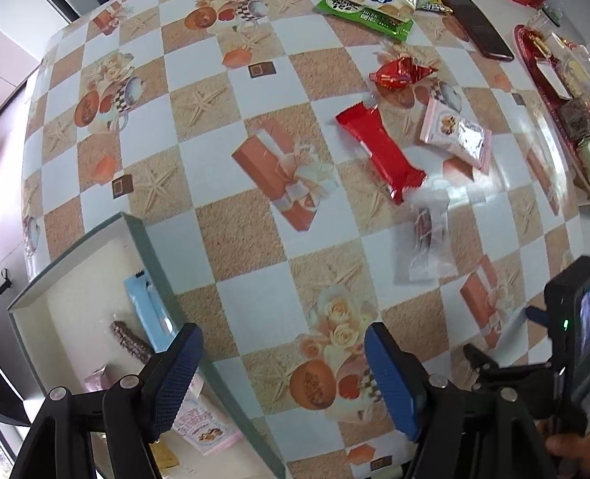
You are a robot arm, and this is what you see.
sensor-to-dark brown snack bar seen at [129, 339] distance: 18.6 centimetres.
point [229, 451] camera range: 19.4 centimetres.
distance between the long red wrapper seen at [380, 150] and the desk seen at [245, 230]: 12.9 centimetres.
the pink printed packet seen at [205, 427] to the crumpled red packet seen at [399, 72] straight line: 35.5 centimetres.
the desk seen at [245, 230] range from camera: 21.5 centimetres.
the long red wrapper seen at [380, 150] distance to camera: 20.8 centimetres.
